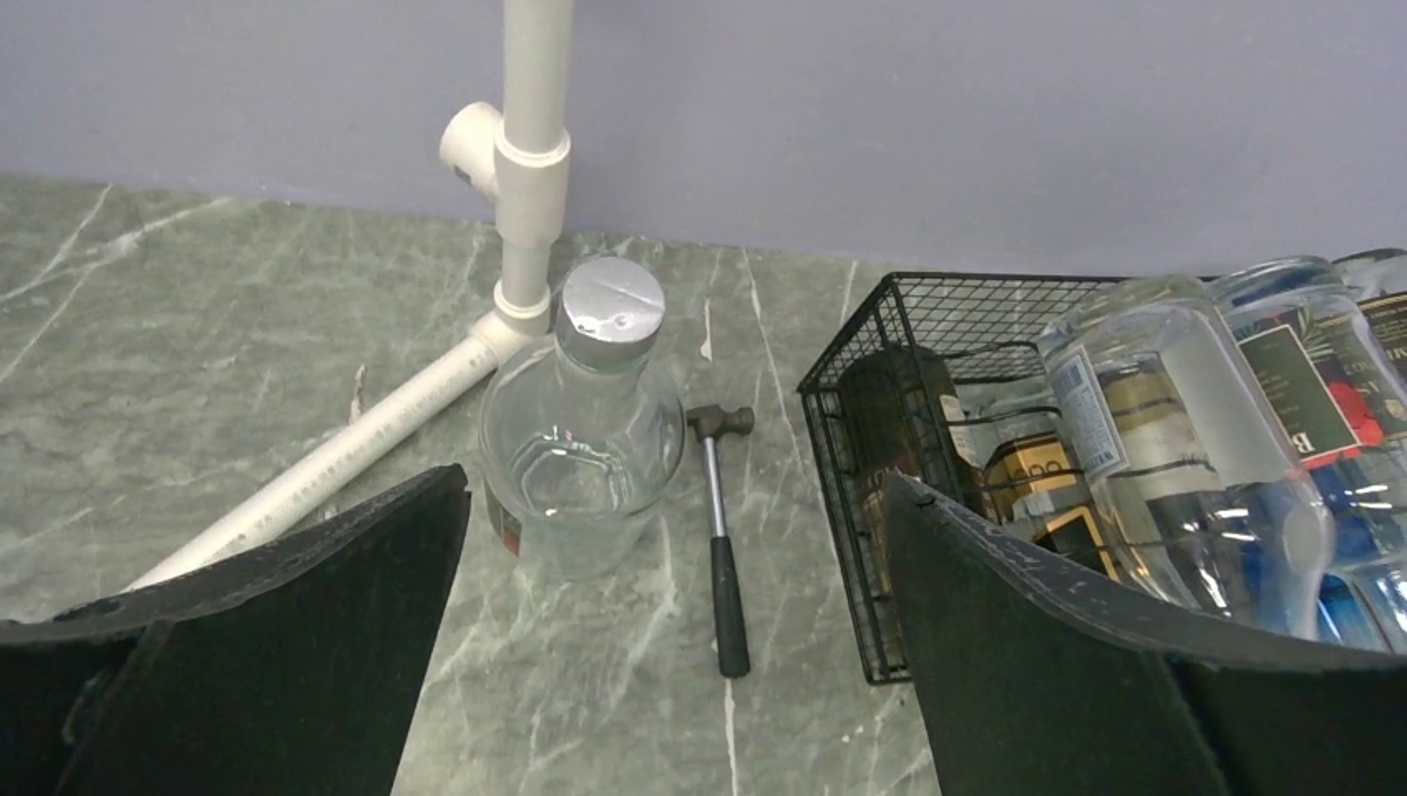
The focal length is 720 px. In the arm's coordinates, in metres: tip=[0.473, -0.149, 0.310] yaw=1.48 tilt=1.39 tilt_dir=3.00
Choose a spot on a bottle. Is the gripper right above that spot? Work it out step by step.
Bottle: at (583, 410)
Where the gripper would land: (560, 673)
Gap right in the image ≈ -0.012 m, after correcting for the viewing angle (in raw pixels, the point is right of the landing spot)
Gap up in the image ≈ 0.075 m
Image right, in the arm's axes = (cos(yaw), sin(yaw)) = (cos(1.48), sin(1.48)) = (0.091, 0.996)
Image up, in the arm's axes = (-sin(yaw), cos(yaw)) = (-0.996, 0.091)
Move = gap right × image right + gap up × image up = -0.012 × (0.091, 0.996) + 0.075 × (-0.996, 0.091) = (-0.076, -0.005) m
New position = tip + move = (0.473, -0.149) + (-0.076, -0.005) = (0.397, -0.154) m
Length of the move = √((-0.076)² + (-0.005)²) = 0.076 m
Lined up (within 0.02 m)? 0.076 ≥ 0.02, so no
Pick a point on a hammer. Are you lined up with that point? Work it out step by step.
Hammer: at (710, 422)
Where the gripper would land: (560, 673)
Gap right in the image ≈ 0.078 m
Gap up in the image ≈ 0.153 m
Image right, in the arm's axes = (cos(yaw), sin(yaw)) = (cos(1.48), sin(1.48)) = (0.091, 0.996)
Image up, in the arm's axes = (-sin(yaw), cos(yaw)) = (-0.996, 0.091)
Move = gap right × image right + gap up × image up = 0.078 × (0.091, 0.996) + 0.153 × (-0.996, 0.091) = (-0.145, 0.092) m
New position = tip + move = (0.473, -0.149) + (-0.145, 0.092) = (0.328, -0.057) m
Length of the move = √((-0.145)² + 0.092²) = 0.172 m
Lined up (within 0.02 m)? 0.172 ≥ 0.02, so no
